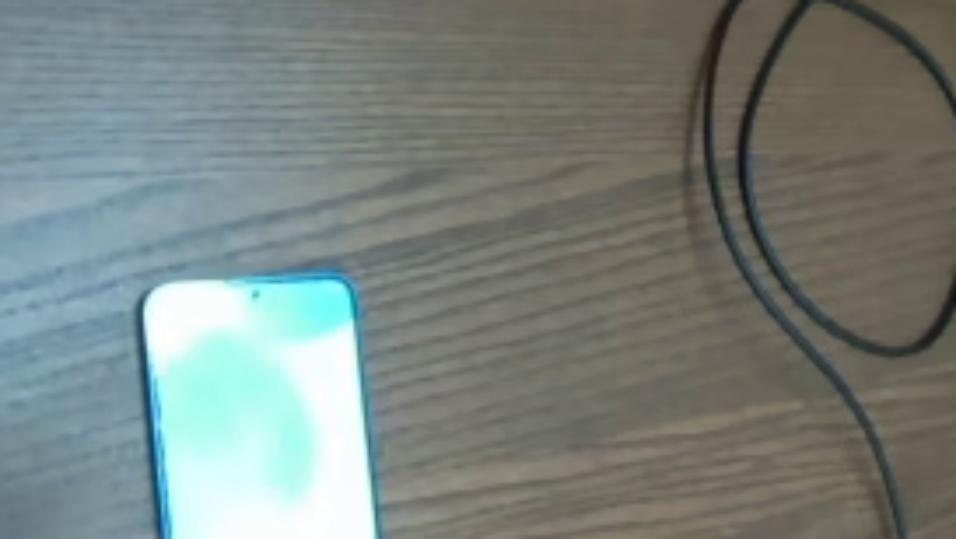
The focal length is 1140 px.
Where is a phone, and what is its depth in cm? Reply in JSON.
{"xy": [260, 439], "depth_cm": 39.8}
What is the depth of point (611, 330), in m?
0.50
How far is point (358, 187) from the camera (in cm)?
43.8
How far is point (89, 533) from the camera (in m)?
0.37
